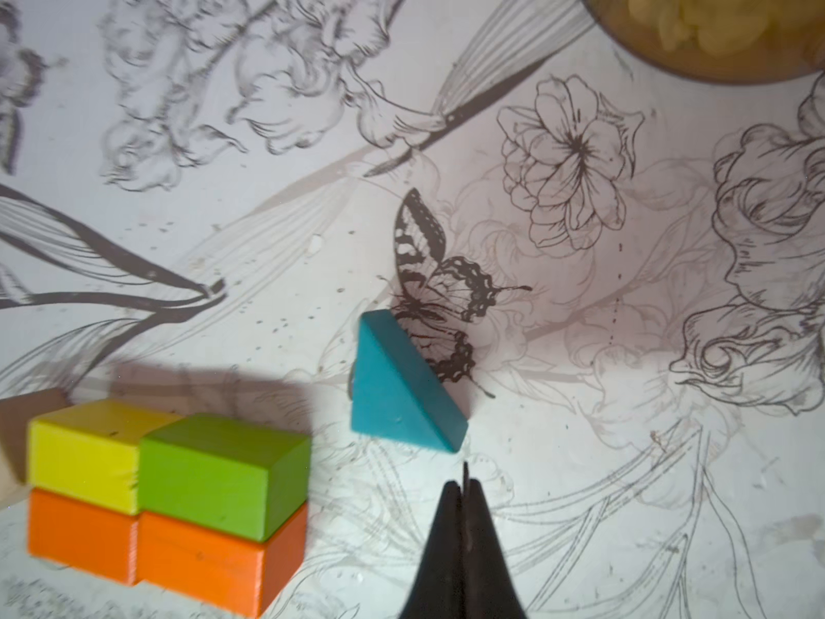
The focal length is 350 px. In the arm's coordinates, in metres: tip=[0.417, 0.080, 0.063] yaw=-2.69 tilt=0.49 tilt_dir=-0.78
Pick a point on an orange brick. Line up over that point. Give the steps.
Orange brick: at (233, 572)
Spot straight below the gripper: (486, 427)
Error right in the image ≈ -0.098 m
Error up in the image ≈ -0.051 m
Image right, in the arm's axes = (cos(yaw), sin(yaw)) = (cos(-2.69), sin(-2.69)) = (-0.900, -0.436)
Image up, in the arm's axes = (-sin(yaw), cos(yaw)) = (0.436, -0.900)
Move = error right × image right + error up × image up = -0.098 × (-0.900, -0.436) + (-0.051) × (0.436, -0.900) = (0.066, 0.089) m
Target = tip + move = (0.417, 0.080) + (0.066, 0.089) = (0.483, 0.169) m
Length of the move = √(0.066² + 0.089²) = 0.111 m
Lined up to begin with (within 0.02 m)? 0.111 ≥ 0.02, so no
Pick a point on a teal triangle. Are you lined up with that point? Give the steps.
Teal triangle: at (405, 409)
Spot straight below the gripper: (486, 427)
Error right in the image ≈ -0.025 m
Error up in the image ≈ 0.015 m
Image right, in the arm's axes = (cos(yaw), sin(yaw)) = (cos(-2.69), sin(-2.69)) = (-0.900, -0.436)
Image up, in the arm's axes = (-sin(yaw), cos(yaw)) = (0.436, -0.900)
Move = error right × image right + error up × image up = -0.025 × (-0.900, -0.436) + 0.015 × (0.436, -0.900) = (0.029, -0.003) m
Target = tip + move = (0.417, 0.080) + (0.029, -0.003) = (0.446, 0.077) m
Length of the move = √(0.029² + (-0.003)²) = 0.029 m
Lined up (within 0.02 m)? 0.029 ≥ 0.02, so no
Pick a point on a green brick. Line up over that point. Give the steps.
Green brick: at (223, 471)
Spot straight below the gripper: (486, 427)
Error right in the image ≈ -0.102 m
Error up in the image ≈ -0.013 m
Image right, in the arm's axes = (cos(yaw), sin(yaw)) = (cos(-2.69), sin(-2.69)) = (-0.900, -0.436)
Image up, in the arm's axes = (-sin(yaw), cos(yaw)) = (0.436, -0.900)
Move = error right × image right + error up × image up = -0.102 × (-0.900, -0.436) + (-0.013) × (0.436, -0.900) = (0.086, 0.056) m
Target = tip + move = (0.417, 0.080) + (0.086, 0.056) = (0.503, 0.136) m
Length of the move = √(0.086² + 0.056²) = 0.103 m
Lined up to begin with (within 0.02 m)? 0.103 ≥ 0.02, so no
